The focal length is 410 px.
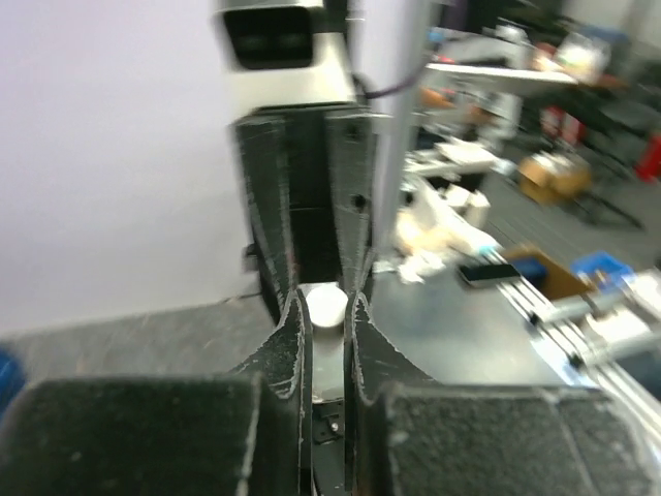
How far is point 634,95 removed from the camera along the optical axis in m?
2.770

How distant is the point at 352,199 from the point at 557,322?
0.794 meters

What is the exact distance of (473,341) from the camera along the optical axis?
0.776 meters

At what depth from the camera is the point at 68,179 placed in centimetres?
65.6

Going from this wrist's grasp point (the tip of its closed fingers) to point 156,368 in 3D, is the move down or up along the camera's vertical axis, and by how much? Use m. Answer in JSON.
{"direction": "down", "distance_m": 0.185}

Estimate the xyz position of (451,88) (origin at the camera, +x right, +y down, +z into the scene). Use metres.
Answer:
(0.270, -0.377, 0.943)

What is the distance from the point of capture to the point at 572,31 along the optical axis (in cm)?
382.8

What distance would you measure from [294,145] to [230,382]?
173 millimetres

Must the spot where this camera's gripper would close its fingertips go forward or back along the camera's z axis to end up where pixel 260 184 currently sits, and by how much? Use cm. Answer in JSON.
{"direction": "forward", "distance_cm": 3.5}

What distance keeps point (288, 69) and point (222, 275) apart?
0.711 meters

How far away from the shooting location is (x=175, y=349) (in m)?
0.721

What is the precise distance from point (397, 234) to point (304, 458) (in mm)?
917

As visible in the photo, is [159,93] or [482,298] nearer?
[159,93]

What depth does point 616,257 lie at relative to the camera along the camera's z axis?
2.504 m

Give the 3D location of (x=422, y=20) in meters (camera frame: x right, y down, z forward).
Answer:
(0.143, -0.380, 0.665)

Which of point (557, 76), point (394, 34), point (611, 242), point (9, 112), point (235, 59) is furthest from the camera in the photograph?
point (611, 242)

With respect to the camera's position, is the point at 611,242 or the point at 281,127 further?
the point at 611,242

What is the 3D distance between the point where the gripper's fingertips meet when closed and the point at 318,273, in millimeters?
75

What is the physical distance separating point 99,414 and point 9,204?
80.4cm

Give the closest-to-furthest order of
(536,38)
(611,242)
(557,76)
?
(557,76)
(611,242)
(536,38)

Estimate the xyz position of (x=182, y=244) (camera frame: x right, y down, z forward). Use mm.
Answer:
(-300, -10, 785)

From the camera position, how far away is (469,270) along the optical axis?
0.944m

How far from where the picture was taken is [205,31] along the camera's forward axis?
0.601 m

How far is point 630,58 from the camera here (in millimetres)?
3631

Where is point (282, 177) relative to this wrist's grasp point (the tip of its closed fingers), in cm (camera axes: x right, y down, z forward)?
(-2.3, -5.2, 3.6)

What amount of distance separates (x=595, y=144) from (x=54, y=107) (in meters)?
4.343
